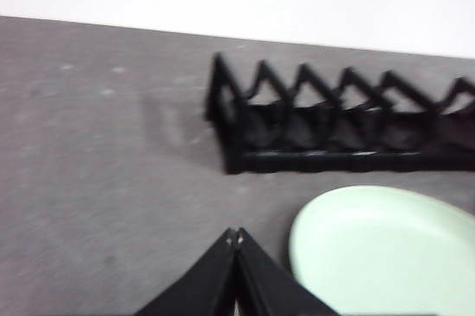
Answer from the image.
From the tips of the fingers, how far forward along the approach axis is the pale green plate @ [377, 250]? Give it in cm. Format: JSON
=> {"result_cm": 15.7}
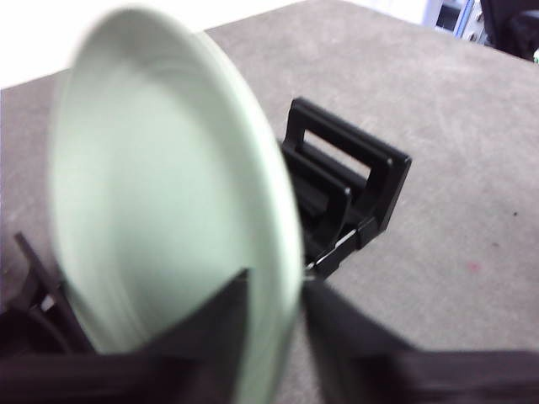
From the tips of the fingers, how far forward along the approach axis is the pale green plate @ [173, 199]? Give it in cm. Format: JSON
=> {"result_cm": 3.8}
